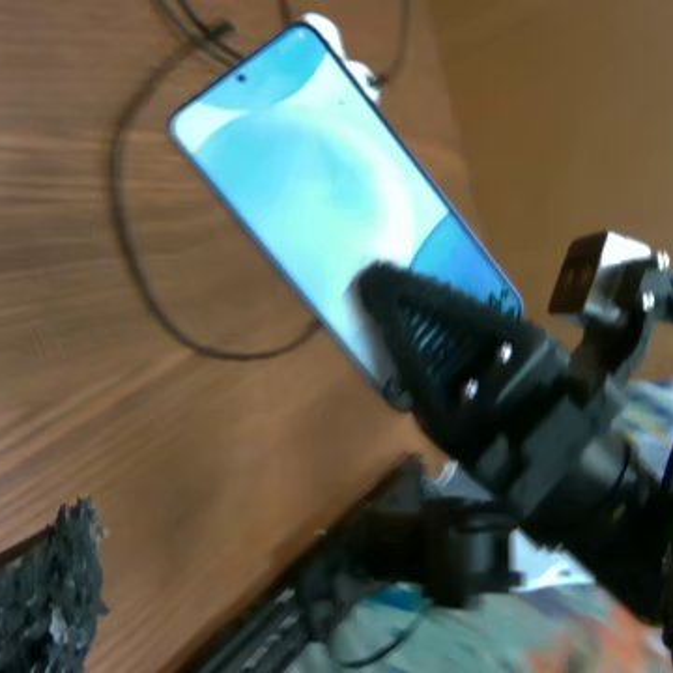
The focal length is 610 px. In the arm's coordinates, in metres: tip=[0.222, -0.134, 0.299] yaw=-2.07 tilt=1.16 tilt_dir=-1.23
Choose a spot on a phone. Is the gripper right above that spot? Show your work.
Phone: pixel (290, 143)
Spot straight below the gripper: left of the image
Offset right in the image ≈ 0.074 m
Offset up in the image ≈ 0.153 m
Image right, in the arm's axes = (cos(yaw), sin(yaw)) = (cos(-2.07), sin(-2.07)) = (-0.479, -0.878)
Image up, in the arm's axes = (-sin(yaw), cos(yaw)) = (0.878, -0.479)
Move = offset right * image right + offset up * image up = 0.074 * (-0.479, -0.878) + 0.153 * (0.878, -0.479) = (0.099, -0.138) m
Target = tip + move = (0.222, -0.134) + (0.099, -0.138) = (0.321, -0.272) m
Length of the move = sqrt(0.099^2 + (-0.138)^2) = 0.170 m
Lined up (within 0.02 m)? 0.170 >= 0.02, so no
